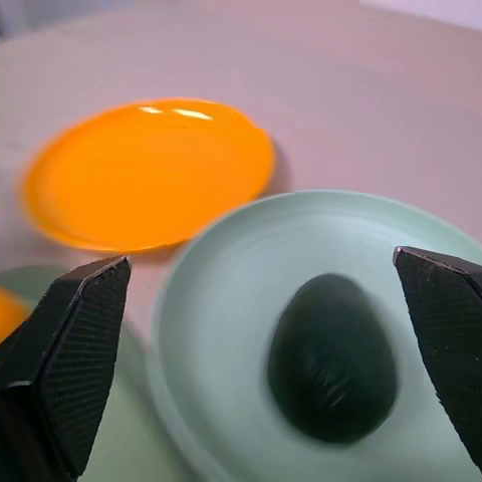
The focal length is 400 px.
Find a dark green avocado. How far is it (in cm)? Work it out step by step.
Pixel: (331, 356)
Edges: (295, 295), (363, 437)
Apparent size = sqrt((363 - 295)**2 + (437 - 295)**2) = 157 px
True size ~ 6.7 cm
Distance from the camera = focal length * true size / apparent size = 400 * 6.7 / 157 = 17.1 cm
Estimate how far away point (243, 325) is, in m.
0.21
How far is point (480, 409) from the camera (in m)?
0.07
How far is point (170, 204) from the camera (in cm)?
29.4
